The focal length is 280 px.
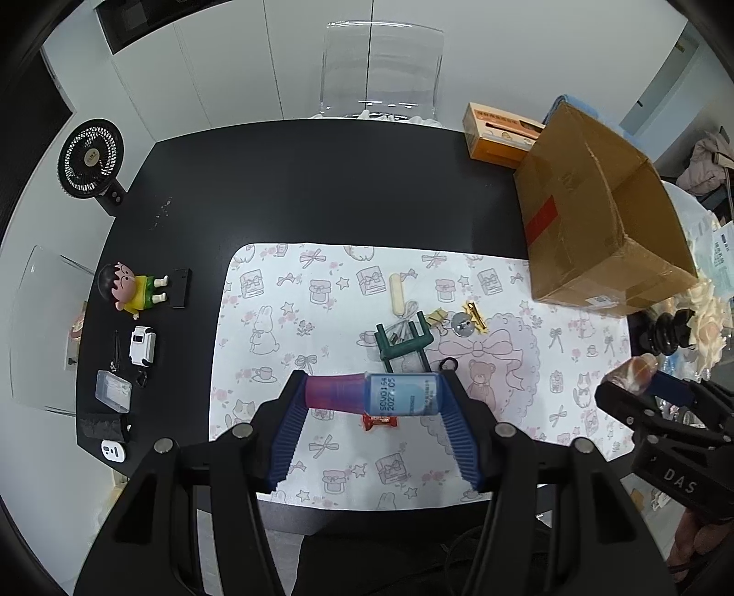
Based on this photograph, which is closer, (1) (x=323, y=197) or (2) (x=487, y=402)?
(2) (x=487, y=402)

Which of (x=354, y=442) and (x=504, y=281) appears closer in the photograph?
(x=354, y=442)

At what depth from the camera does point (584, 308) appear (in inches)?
16.74

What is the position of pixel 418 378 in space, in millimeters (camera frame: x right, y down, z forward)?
(18, 31, 110)

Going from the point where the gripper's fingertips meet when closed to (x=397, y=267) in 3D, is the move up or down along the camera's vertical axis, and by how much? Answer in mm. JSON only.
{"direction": "up", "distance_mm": 88}

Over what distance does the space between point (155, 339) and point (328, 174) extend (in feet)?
1.381

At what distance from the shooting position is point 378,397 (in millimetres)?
105

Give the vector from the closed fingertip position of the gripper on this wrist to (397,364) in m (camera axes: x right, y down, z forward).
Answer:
(0.032, 0.050, 0.251)

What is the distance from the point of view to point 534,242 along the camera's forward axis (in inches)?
16.60

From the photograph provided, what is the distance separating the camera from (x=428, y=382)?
108 millimetres

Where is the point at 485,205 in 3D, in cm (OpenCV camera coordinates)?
(20.8, -18.1, 47.3)

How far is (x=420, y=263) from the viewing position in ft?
1.404

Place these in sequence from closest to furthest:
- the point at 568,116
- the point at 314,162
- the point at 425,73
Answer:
the point at 568,116 → the point at 314,162 → the point at 425,73

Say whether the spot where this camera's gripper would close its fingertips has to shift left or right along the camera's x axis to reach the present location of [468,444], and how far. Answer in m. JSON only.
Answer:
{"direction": "right", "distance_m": 0.028}

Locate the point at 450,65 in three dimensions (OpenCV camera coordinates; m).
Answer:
(0.336, -1.042, 0.876)

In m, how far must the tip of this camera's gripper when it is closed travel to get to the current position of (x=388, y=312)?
0.272

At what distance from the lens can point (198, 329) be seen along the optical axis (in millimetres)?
375

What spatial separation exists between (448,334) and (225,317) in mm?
333

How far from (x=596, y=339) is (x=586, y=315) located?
5.2 cm

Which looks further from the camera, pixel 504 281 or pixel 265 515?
pixel 504 281

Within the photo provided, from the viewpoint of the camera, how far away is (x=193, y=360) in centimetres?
36.0

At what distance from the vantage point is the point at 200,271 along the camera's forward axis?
40.2 cm

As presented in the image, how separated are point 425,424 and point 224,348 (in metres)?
0.308

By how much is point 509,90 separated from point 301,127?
44.08 inches

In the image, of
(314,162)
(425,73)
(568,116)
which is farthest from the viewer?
(425,73)

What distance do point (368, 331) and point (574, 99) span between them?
34.93 inches

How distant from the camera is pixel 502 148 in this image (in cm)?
46.3
